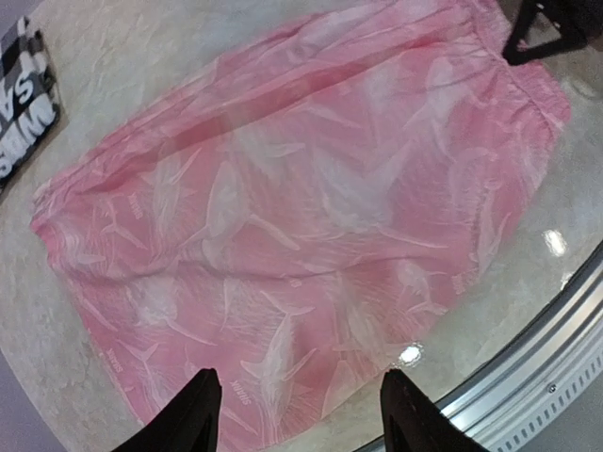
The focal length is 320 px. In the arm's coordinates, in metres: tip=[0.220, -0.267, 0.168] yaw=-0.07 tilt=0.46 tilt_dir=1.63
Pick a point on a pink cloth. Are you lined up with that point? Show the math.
Pink cloth: pixel (277, 228)
Going straight down, the gripper lands at: (312, 289)
Error right in the image ≈ -0.029 m
Error up in the image ≈ 0.050 m
Image right, in the arm's axes = (cos(yaw), sin(yaw)) = (cos(-0.07), sin(-0.07)) = (0.998, -0.070)
Image up, in the arm's axes = (-sin(yaw), cos(yaw)) = (0.070, 0.998)
Move = error right × image right + error up × image up = -0.029 × (0.998, -0.070) + 0.050 × (0.070, 0.998) = (-0.025, 0.052) m
Target = tip + move = (0.220, -0.267) + (-0.025, 0.052) = (0.195, -0.215) m
Distance to move = √((-0.025)² + 0.052²) = 0.058 m
Lined up (within 0.02 m)? 0.058 ≥ 0.02, so no
